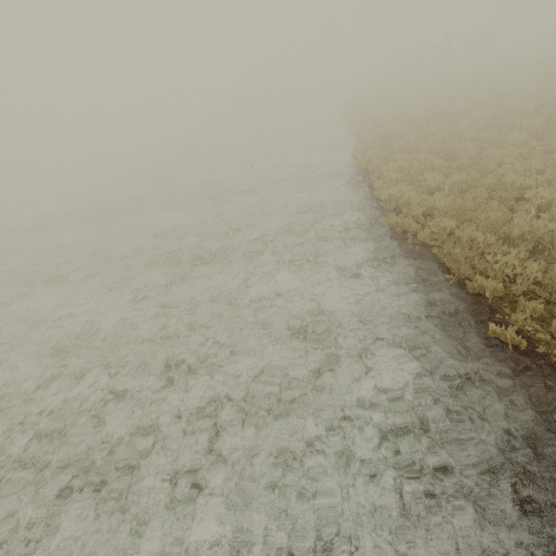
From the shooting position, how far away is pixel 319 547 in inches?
110

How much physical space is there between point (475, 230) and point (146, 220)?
1122cm

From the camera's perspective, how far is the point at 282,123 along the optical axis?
2584 cm

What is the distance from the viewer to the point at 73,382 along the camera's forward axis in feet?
17.2

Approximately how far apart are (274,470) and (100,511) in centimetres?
224

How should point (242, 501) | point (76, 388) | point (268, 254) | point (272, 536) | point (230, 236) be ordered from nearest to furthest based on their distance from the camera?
point (272, 536)
point (242, 501)
point (76, 388)
point (268, 254)
point (230, 236)

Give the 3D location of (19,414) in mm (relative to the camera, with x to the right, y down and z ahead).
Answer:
(-4565, 2417, 4910)

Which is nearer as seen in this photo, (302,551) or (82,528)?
(302,551)

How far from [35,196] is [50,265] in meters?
17.9

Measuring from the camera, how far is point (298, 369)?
4.43 m

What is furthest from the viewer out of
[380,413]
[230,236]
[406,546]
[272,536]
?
[230,236]

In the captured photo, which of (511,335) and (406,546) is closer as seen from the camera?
(406,546)

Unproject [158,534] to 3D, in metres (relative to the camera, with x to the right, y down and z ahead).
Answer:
(-1.35, 2.91, 3.15)

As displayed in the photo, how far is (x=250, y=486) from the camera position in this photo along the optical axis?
3318mm

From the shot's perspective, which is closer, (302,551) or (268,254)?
(302,551)

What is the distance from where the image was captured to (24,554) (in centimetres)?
327

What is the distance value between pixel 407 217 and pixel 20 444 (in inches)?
347

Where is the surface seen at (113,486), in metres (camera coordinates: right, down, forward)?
(-2.17, 2.74, 3.66)

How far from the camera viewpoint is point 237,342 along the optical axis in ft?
16.9

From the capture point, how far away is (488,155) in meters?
8.09

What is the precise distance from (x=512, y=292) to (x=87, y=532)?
21.7 feet

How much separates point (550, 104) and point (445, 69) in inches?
935

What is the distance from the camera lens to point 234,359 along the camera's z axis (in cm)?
486
